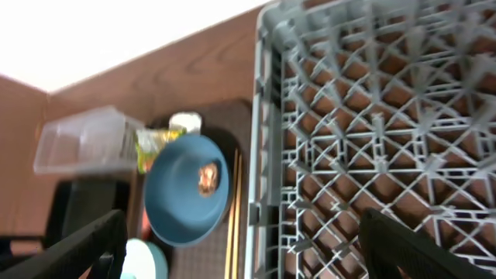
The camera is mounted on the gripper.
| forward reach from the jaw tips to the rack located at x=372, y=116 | 28.4 centimeters |
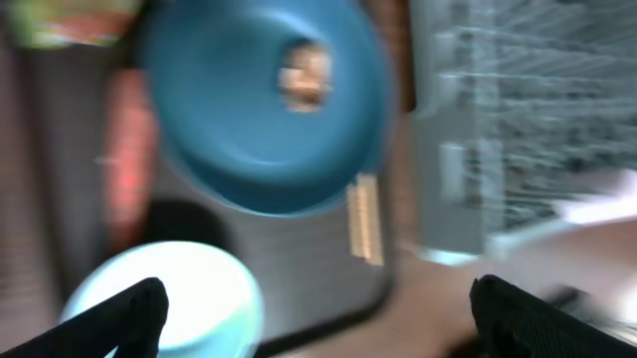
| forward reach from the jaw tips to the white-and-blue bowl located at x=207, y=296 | 12.8 centimeters |
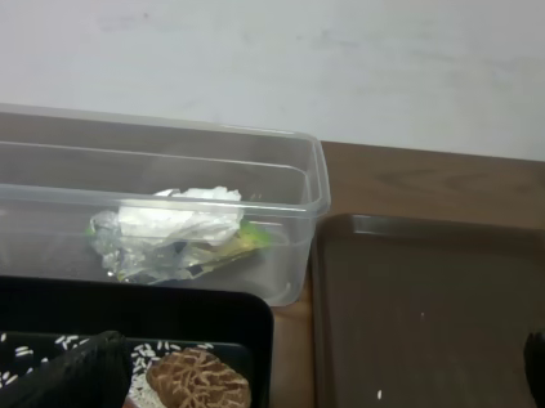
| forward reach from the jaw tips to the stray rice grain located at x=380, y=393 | 12.1 centimeters |
